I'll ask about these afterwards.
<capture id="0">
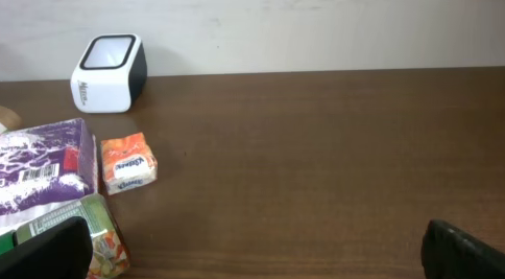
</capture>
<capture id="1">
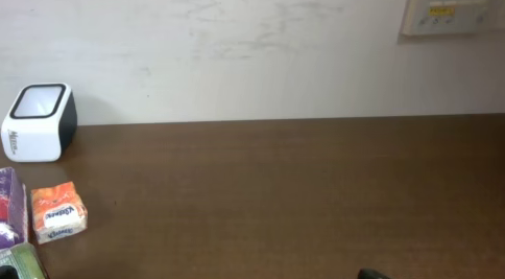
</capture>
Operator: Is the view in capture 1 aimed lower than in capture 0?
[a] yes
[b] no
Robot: b
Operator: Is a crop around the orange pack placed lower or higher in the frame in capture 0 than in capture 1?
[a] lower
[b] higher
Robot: b
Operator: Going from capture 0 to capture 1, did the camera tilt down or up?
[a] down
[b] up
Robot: b
